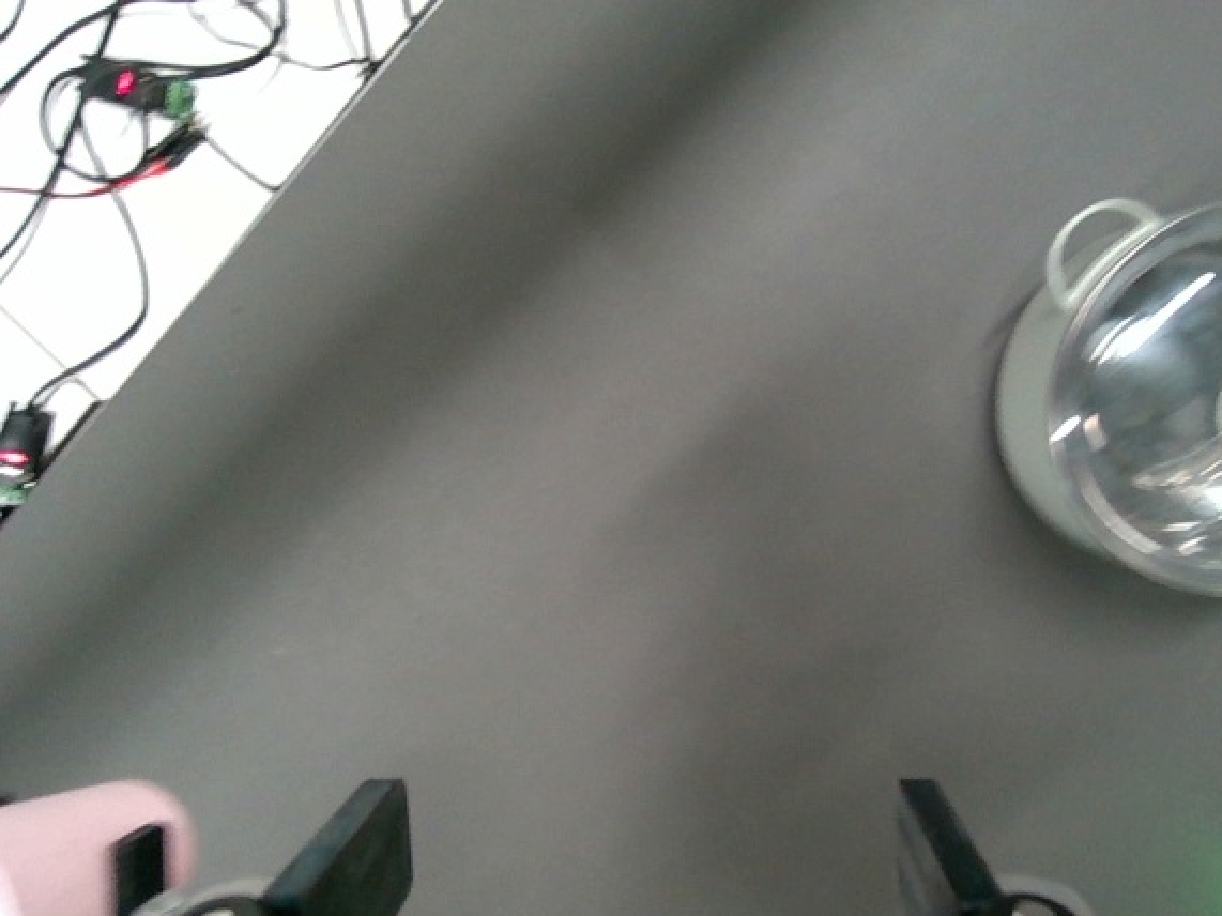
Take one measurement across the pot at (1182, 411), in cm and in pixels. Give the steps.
True size: about 22.1 cm
Opposite edges: (1183, 215), (1183, 587)
Size in pixels = 587 - 215 = 372 px
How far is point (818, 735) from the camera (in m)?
0.69
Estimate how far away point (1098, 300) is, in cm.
49.7
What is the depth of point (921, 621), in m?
0.67
